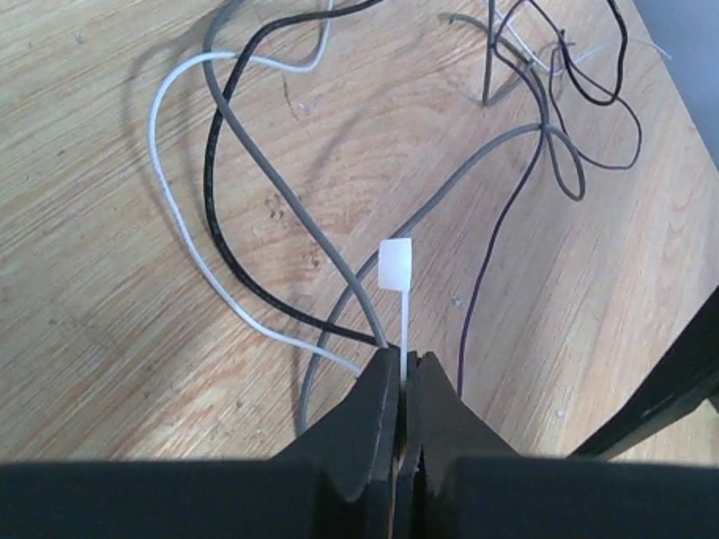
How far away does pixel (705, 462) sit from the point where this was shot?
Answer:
396 millimeters from the camera.
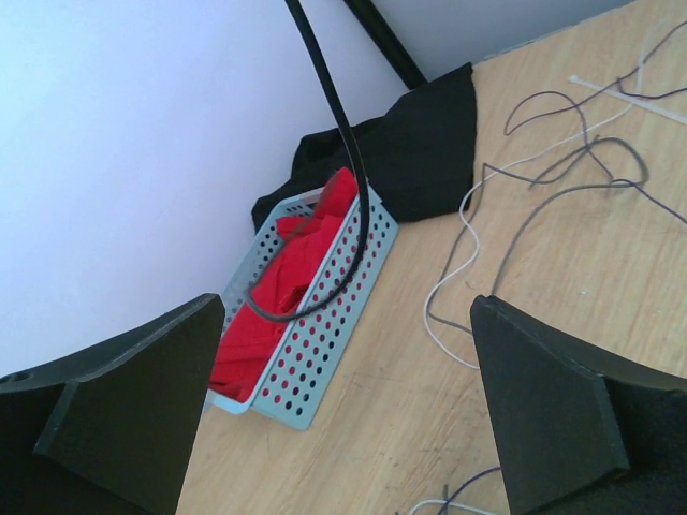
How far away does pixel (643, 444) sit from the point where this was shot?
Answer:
62 millimeters from the camera.
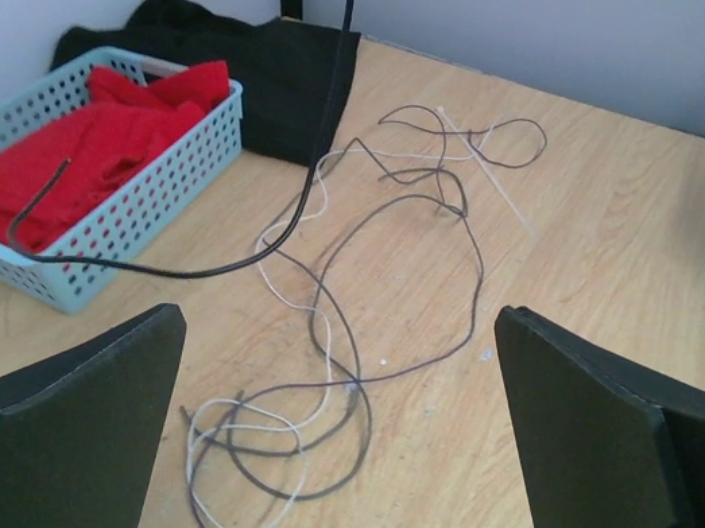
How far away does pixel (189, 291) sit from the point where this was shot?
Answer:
473 millimeters from the camera.
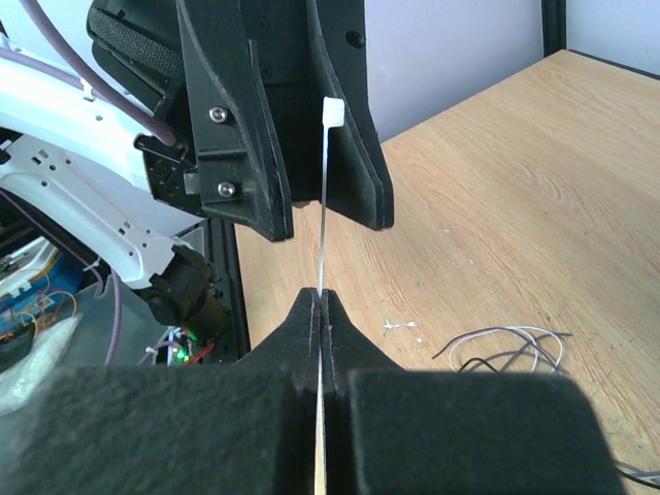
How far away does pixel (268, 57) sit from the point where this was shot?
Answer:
159 millimeters from the camera.
